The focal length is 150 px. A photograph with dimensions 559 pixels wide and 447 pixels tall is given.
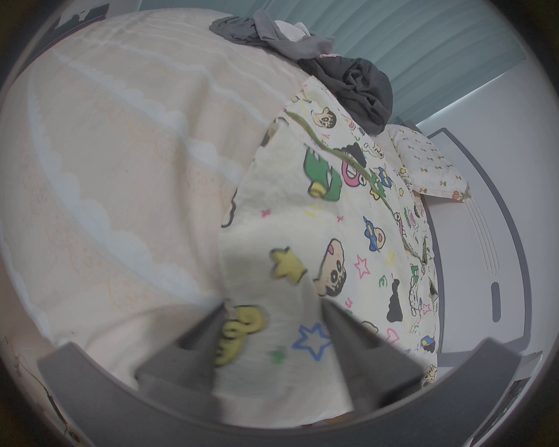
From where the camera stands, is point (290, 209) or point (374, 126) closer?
point (290, 209)

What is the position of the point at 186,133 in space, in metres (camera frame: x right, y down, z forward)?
(-0.063, -0.061, 0.083)

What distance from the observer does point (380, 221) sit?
176 millimetres

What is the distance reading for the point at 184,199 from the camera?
0.239ft

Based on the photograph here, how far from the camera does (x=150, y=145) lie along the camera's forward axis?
0.068 m

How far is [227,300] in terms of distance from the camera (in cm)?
7.3

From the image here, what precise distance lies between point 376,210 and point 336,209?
89 millimetres

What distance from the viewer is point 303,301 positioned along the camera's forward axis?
0.086m

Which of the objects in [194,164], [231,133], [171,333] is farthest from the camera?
[231,133]

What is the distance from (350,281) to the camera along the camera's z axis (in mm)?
117

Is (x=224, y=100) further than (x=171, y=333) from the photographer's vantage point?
Yes

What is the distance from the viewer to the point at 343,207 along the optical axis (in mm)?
136

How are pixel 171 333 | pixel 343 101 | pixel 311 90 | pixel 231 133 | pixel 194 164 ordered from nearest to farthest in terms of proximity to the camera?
pixel 171 333 < pixel 194 164 < pixel 231 133 < pixel 311 90 < pixel 343 101

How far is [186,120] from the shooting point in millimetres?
85

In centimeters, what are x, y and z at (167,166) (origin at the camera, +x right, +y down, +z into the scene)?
(-6.4, -3.3, 7.1)

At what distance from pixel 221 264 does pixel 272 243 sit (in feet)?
0.103

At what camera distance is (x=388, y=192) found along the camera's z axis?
22.9 centimetres

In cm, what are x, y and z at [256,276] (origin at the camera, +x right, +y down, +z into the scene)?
(-1.3, 2.9, 7.9)

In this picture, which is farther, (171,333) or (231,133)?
(231,133)

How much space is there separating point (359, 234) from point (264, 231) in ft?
0.341

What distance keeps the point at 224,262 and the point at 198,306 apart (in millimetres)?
25

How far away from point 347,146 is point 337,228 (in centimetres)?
12.3

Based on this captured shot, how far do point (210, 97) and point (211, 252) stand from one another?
13.4 cm
